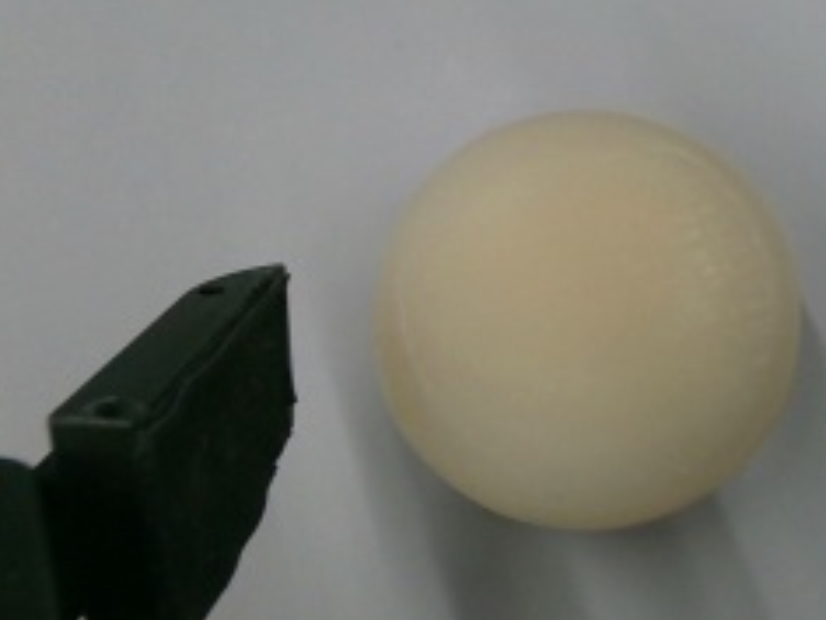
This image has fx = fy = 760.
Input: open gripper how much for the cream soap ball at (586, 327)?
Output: 6.4 cm
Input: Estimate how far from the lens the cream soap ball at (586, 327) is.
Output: 10.8 cm
